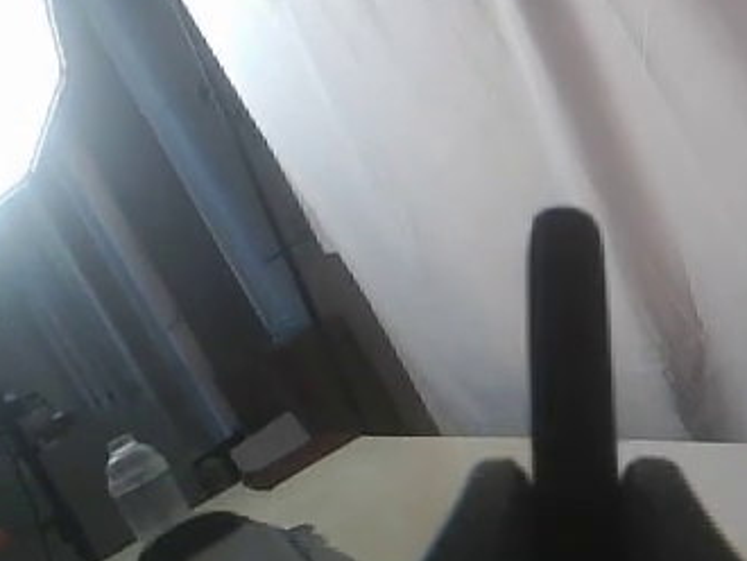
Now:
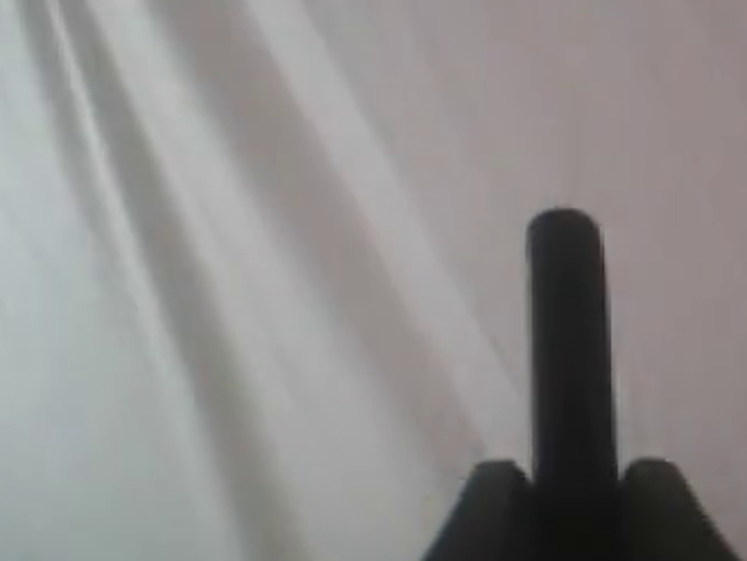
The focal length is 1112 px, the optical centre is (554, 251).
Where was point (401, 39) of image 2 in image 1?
out of view
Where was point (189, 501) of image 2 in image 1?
[552, 179]
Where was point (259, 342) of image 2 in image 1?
[612, 16]
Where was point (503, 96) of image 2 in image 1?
out of view
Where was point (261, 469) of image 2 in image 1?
[619, 147]
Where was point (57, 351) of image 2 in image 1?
[425, 37]
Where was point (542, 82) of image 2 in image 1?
out of view
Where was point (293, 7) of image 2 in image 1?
out of view
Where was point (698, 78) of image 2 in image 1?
out of view
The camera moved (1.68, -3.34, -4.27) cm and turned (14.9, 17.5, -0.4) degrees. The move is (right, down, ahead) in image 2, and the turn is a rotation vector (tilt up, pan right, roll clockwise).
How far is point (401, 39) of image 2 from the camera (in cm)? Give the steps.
In image 1: out of view, so can't triangulate
Depth by eye ≈ 78.3 cm
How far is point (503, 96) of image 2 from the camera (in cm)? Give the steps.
In image 1: out of view, so can't triangulate
Depth by eye ≈ 73.6 cm
